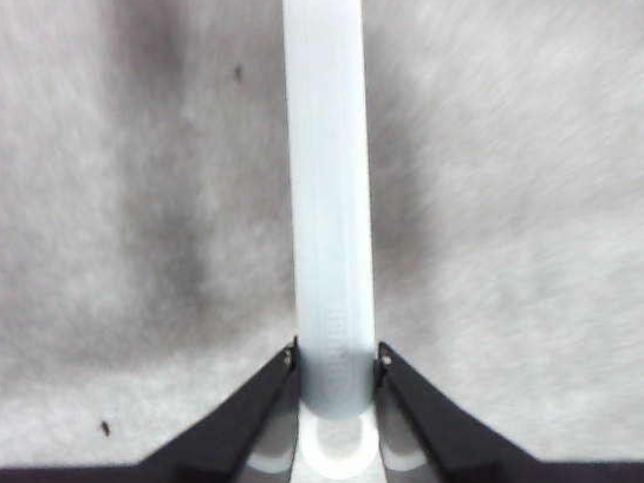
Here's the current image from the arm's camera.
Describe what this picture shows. A dark gripper is at the bottom of the view, with a long, smooth, pale bar between its fingers and a mottled grey surface with a few dark specks behind it.
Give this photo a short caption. Pale bar between gripper fingers
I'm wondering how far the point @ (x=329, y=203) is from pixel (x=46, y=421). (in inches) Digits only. 4.7
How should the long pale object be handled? Grip it firmly but gently across its narrow width, since its surface looks smooth and could slip.
